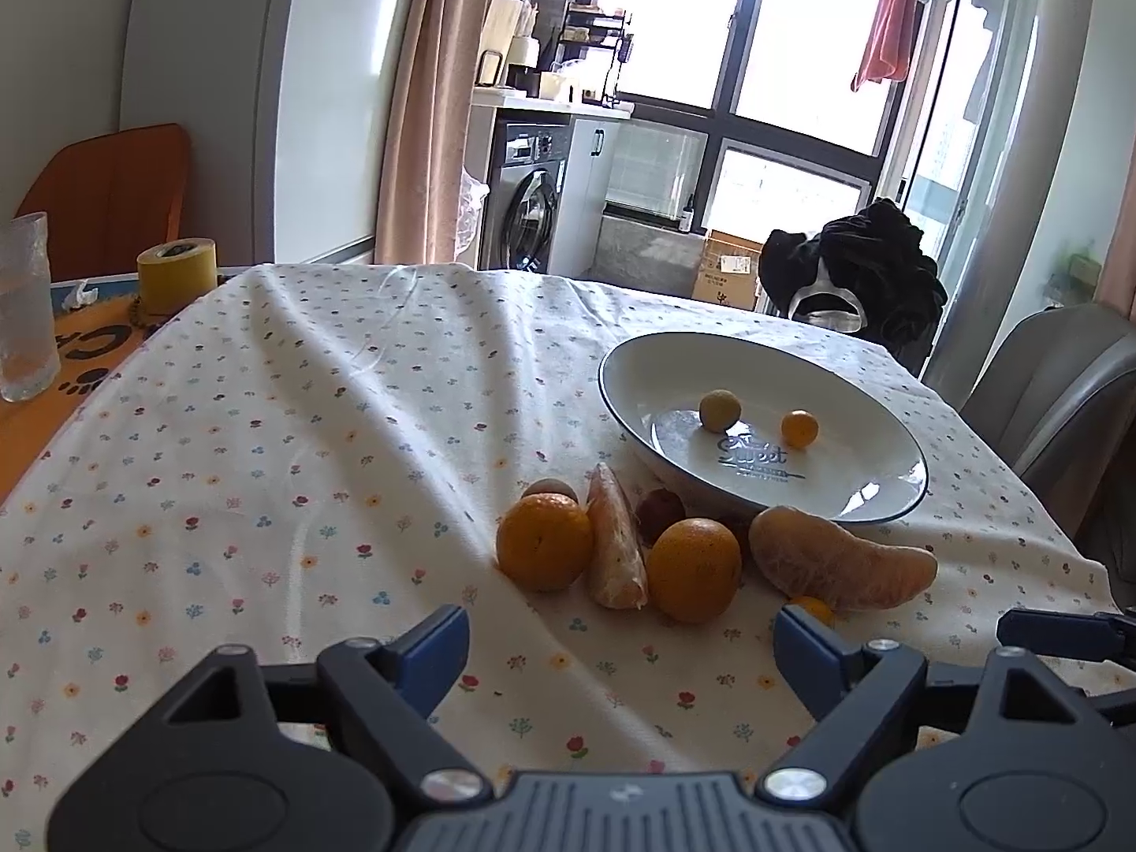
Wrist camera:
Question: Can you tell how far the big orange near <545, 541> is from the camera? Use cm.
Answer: approx. 22.2 cm

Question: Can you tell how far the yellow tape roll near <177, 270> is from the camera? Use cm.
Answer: approx. 36.8 cm

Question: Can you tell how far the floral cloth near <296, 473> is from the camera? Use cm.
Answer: approx. 25.8 cm

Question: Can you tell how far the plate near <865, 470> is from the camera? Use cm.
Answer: approx. 34.7 cm

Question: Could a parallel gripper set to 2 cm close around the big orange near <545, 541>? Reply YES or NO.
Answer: NO

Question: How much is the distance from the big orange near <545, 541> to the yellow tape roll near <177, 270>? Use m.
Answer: approx. 0.426 m

